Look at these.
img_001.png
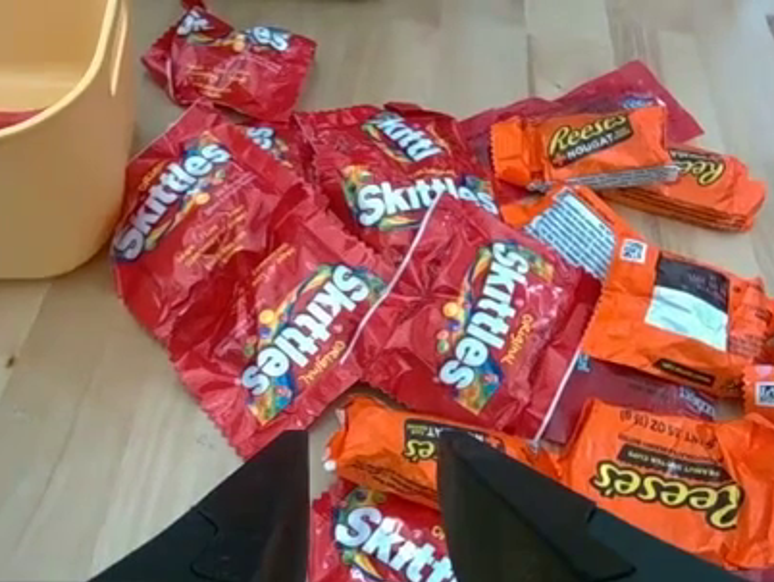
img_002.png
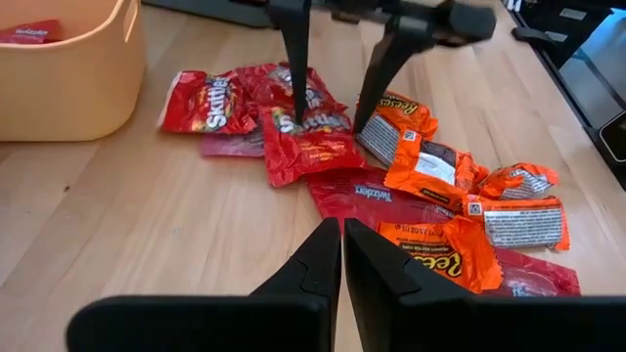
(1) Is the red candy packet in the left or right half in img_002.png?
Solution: Left
